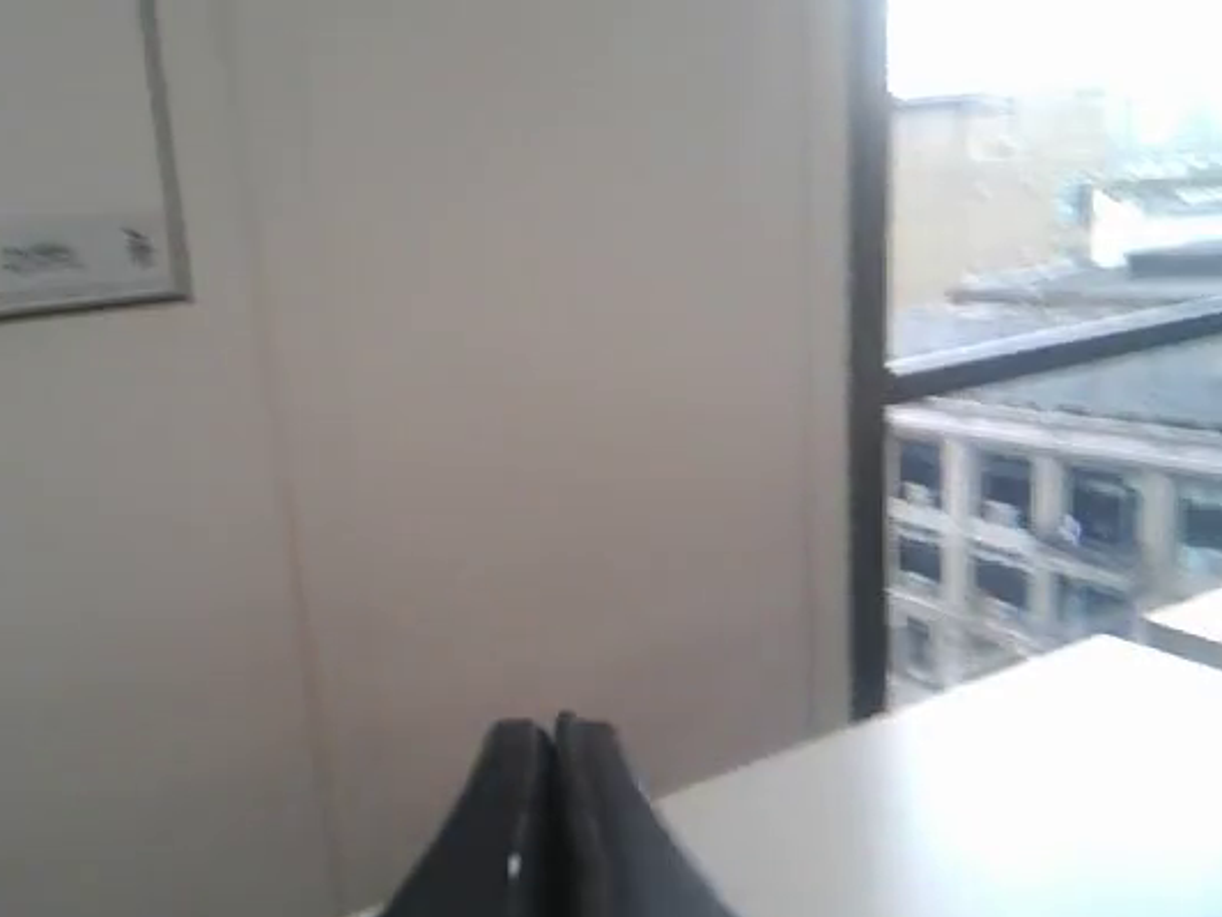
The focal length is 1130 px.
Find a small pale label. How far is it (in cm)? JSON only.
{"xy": [31, 263], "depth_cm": 74.0}
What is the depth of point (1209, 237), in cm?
173.3
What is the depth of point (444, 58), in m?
0.846
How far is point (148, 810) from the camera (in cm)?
85.3
